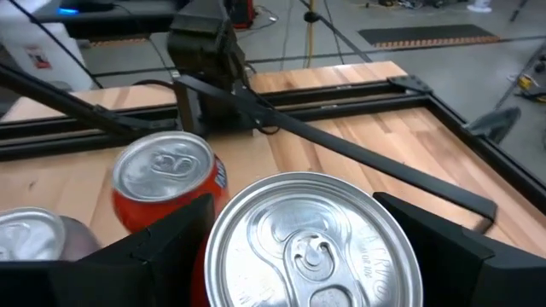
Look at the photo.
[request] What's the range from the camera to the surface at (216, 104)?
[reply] Approximately 41.0 centimeters
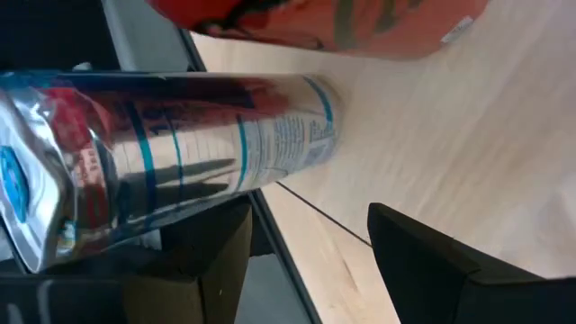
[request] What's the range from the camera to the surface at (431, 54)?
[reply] Approximately 12.5 centimeters
